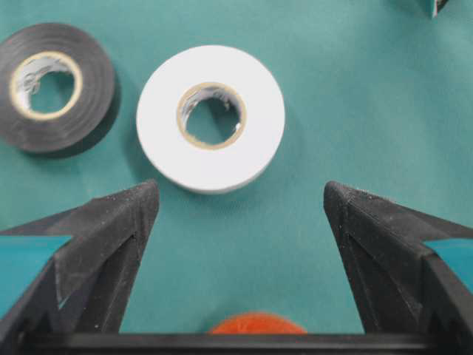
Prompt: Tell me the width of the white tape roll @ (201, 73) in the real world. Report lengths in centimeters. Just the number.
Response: 7.6

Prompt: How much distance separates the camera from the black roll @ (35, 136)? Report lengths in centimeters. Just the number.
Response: 24.0

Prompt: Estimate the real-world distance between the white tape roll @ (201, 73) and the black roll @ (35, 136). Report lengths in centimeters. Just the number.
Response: 9.1

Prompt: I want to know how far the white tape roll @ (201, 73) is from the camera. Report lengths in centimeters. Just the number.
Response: 24.6

